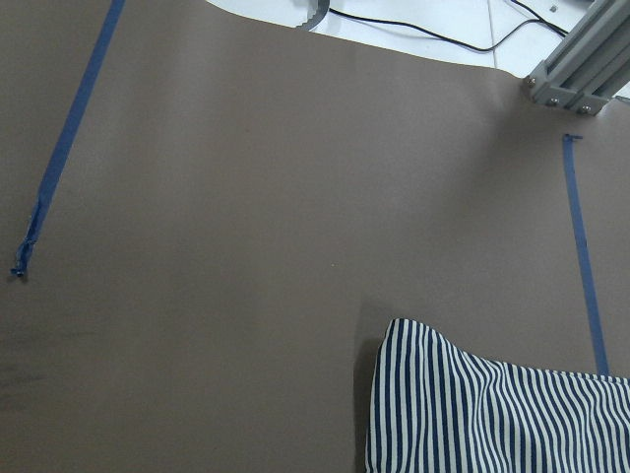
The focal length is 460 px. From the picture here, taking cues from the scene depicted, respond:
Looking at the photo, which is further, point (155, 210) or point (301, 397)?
point (155, 210)

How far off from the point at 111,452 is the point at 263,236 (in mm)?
156

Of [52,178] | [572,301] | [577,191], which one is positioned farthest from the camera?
[577,191]

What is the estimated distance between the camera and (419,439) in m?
0.277

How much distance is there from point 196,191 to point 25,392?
15.7 cm

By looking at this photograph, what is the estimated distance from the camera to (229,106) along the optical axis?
353 millimetres

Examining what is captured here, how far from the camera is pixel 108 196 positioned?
30.6cm

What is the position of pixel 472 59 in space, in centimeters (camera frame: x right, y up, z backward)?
(20.1, 22.9, -58.3)

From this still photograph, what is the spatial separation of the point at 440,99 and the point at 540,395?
249 mm

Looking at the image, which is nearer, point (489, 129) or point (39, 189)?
point (39, 189)

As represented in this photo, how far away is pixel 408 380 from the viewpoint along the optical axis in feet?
0.936

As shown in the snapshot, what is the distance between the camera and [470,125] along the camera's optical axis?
1.290ft

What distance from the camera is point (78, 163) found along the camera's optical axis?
311 mm

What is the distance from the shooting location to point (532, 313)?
0.333 metres

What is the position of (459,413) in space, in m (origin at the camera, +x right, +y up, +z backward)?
(0.089, -0.108, -0.283)

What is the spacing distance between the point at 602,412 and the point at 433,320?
0.130m

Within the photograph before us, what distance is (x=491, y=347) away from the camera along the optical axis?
0.319m

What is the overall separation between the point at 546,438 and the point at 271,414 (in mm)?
176

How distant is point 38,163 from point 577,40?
414 millimetres

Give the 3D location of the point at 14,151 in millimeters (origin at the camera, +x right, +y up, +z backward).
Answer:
(-202, 59, -306)

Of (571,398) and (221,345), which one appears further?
(571,398)

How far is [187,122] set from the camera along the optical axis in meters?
0.340

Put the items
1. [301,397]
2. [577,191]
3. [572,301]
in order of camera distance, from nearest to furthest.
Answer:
[301,397] < [572,301] < [577,191]
